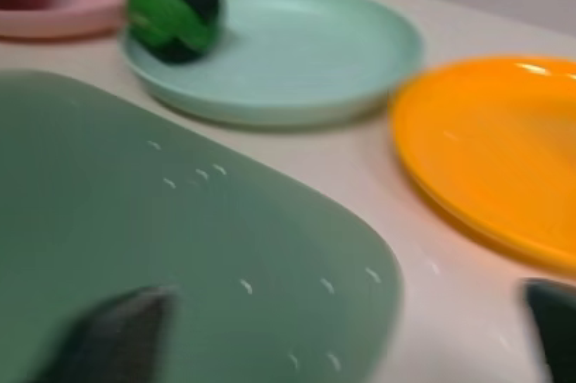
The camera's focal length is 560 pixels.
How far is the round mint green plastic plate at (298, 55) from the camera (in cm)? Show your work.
Actual size ≈ 18.4 cm
Edge pixels: (126, 55), (421, 55)
Size in pixels = 421 − 126 = 295 px
Depth = focal length × actual size / size in pixels = 560 × 18.4 / 295 = 34.9 cm
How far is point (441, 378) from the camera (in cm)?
19.2
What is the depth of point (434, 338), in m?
0.204
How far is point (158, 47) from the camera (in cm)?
34.8
